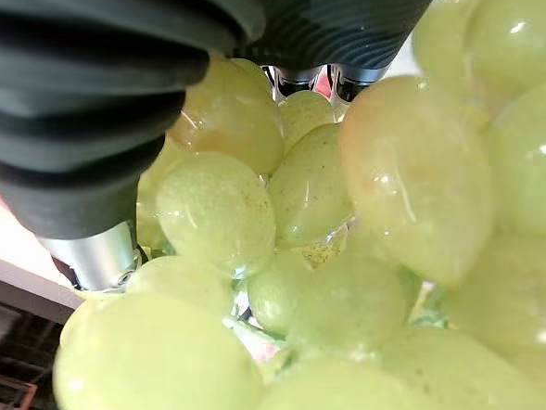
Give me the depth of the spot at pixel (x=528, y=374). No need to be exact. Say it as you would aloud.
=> Five centimetres.
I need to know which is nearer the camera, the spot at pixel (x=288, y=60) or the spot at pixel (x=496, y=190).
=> The spot at pixel (x=496, y=190).
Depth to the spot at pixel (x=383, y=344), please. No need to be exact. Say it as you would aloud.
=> Six centimetres.
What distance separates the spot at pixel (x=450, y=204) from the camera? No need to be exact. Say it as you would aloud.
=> Six centimetres.
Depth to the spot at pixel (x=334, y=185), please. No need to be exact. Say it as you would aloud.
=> Eight centimetres.
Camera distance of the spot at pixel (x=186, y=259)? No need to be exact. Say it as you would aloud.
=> Six centimetres.
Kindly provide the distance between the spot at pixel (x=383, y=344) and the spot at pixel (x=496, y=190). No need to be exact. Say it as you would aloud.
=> Four centimetres.
